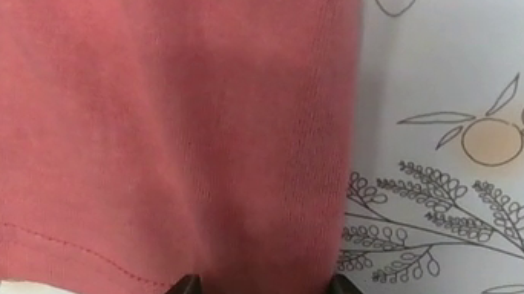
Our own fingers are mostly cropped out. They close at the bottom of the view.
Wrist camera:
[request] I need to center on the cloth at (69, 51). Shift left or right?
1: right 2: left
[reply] 2
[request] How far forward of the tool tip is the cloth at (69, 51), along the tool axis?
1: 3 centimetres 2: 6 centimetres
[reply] 1
